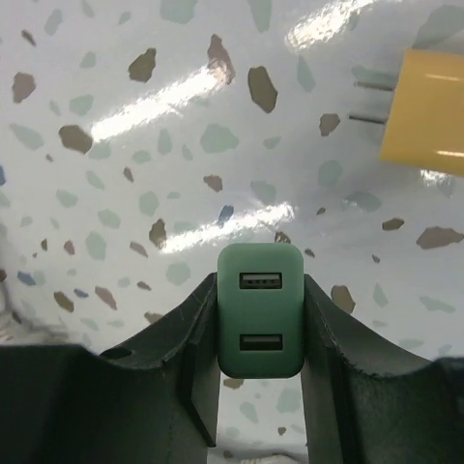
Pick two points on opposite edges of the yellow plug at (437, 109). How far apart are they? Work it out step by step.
Real span: about 3.9 cm
Endpoints: (426, 168), (449, 55)
Span in pixels = sqrt((449 - 426)^2 + (168 - 55)^2) = 115 px
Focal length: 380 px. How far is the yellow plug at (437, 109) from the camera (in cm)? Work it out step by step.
Distance from the camera = focal length * real span / span in pixels = 380 * 3.9 / 115 = 12.9 cm
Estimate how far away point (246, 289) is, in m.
0.108
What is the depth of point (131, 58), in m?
0.183
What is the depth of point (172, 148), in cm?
19.9
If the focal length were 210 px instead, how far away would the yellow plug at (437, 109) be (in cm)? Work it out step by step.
Distance from the camera = focal length * real span / span in pixels = 210 * 3.9 / 115 = 7.1 cm
